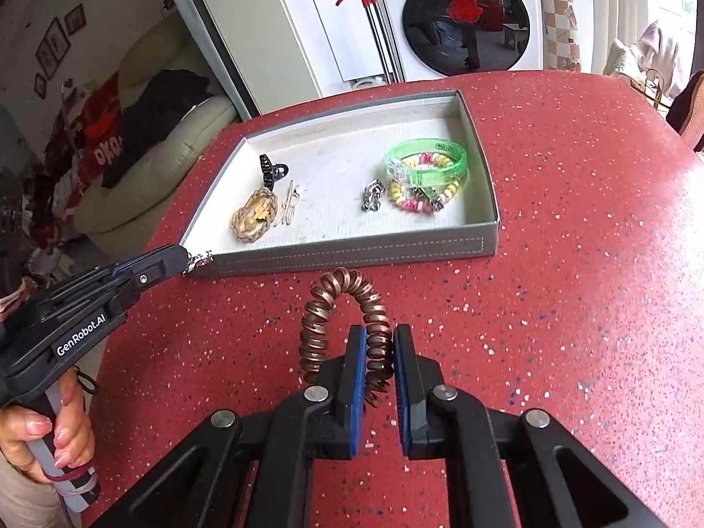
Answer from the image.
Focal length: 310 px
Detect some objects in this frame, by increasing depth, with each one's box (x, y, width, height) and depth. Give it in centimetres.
- green plastic bracelet: [385, 139, 83, 49]; 25.5 cm
- colorful beaded bracelet: [390, 180, 70, 33]; 25.7 cm
- black hair claw clip: [260, 154, 29, 37]; 31.7 cm
- gray shallow box: [181, 92, 318, 184]; 33.4 cm

